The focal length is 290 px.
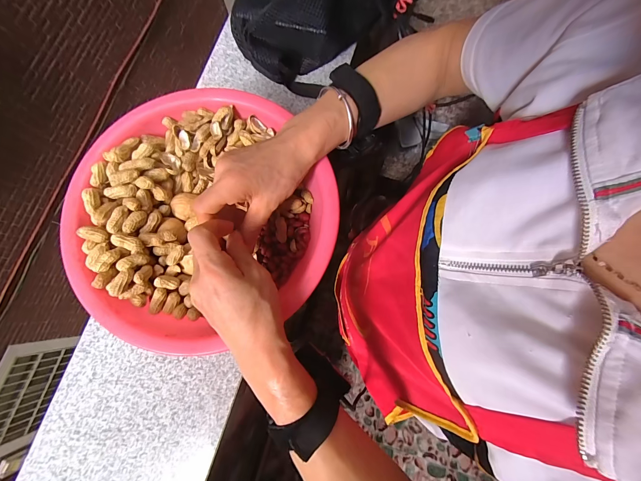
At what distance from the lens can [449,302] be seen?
18.5 cm

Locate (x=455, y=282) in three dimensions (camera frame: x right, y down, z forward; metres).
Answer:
(0.089, 0.028, 0.193)

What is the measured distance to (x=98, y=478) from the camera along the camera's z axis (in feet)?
1.030

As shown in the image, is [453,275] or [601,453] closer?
[601,453]

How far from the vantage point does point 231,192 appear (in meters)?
0.244

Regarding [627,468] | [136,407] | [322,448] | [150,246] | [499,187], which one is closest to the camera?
[627,468]

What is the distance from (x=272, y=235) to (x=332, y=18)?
11.66 inches

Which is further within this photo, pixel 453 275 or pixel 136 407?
pixel 136 407

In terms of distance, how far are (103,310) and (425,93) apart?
0.382m

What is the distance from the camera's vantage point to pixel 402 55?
0.921 feet

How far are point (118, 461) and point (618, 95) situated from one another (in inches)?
20.05

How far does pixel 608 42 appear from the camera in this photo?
0.169 meters

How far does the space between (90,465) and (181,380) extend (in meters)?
0.125

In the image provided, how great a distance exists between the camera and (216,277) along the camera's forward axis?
0.712 ft

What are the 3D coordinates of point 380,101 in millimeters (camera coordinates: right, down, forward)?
(59, -136, 285)

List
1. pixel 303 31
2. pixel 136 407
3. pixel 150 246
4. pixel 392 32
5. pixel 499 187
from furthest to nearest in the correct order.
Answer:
1. pixel 392 32
2. pixel 303 31
3. pixel 136 407
4. pixel 150 246
5. pixel 499 187

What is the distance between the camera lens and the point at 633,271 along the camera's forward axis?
0.131 m

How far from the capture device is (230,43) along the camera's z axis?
1.388 feet

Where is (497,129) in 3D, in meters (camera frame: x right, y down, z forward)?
(0.120, -0.076, 0.198)

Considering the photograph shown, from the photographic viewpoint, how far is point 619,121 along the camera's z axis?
0.443 ft

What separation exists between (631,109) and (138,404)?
1.533ft

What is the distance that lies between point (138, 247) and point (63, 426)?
0.230 metres

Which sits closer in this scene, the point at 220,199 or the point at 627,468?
the point at 627,468
